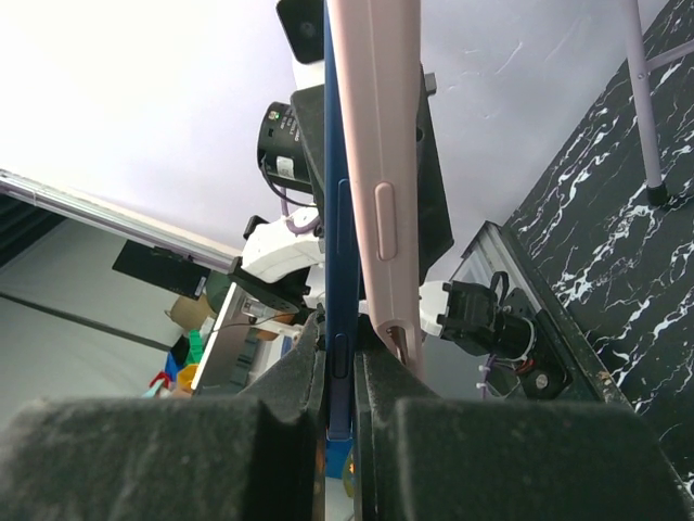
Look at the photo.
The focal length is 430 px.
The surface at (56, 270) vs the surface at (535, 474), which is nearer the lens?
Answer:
the surface at (535, 474)
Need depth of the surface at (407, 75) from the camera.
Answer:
~0.068 metres
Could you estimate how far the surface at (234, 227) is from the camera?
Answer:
~0.861 metres
